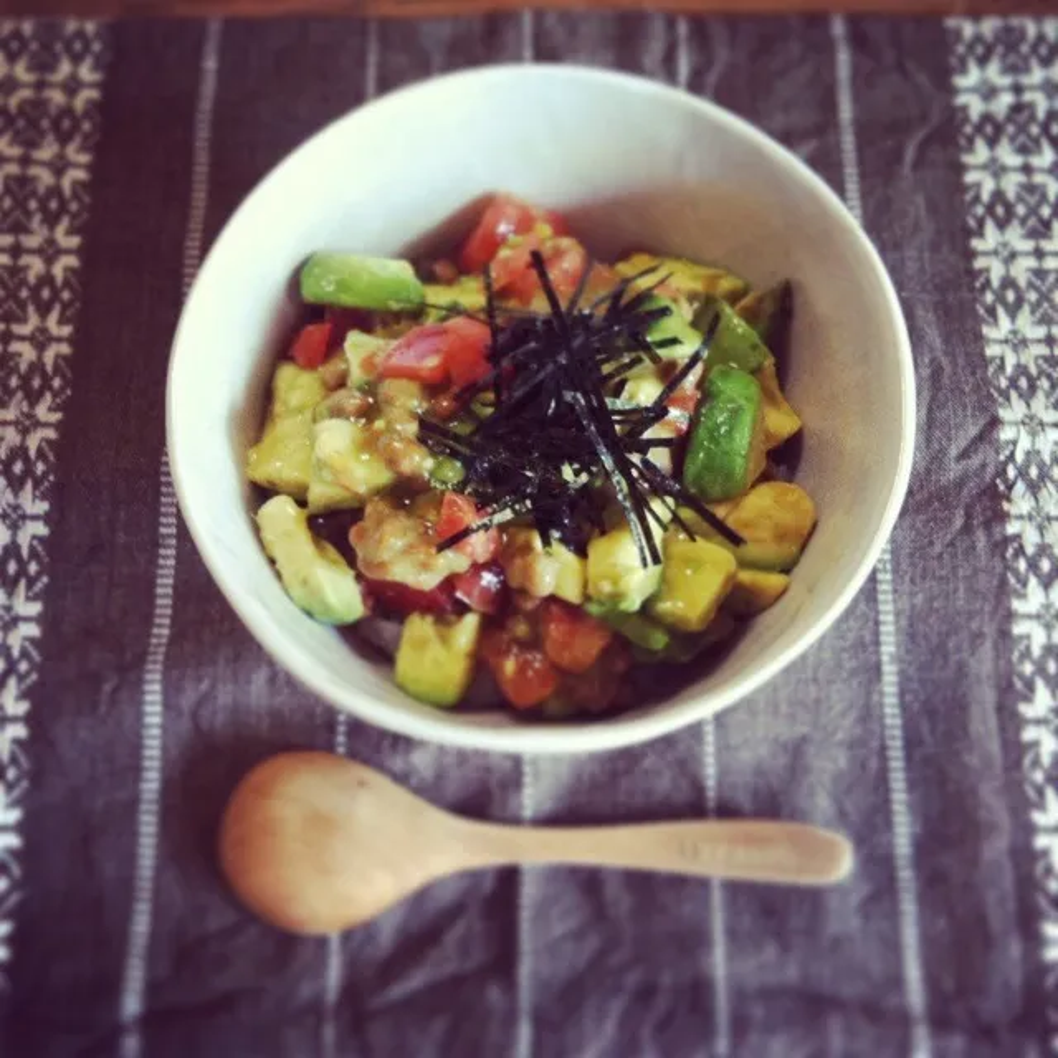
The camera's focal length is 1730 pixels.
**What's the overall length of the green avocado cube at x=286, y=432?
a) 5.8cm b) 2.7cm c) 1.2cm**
b)

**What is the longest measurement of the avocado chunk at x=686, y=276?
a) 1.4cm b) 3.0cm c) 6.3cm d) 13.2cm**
b)

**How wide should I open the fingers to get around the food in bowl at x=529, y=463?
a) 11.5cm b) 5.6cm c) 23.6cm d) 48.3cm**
a)

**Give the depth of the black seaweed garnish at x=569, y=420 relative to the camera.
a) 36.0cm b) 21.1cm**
a)

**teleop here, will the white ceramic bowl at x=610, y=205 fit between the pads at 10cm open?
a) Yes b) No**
b)

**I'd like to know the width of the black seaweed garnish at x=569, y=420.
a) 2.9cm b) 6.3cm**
b)

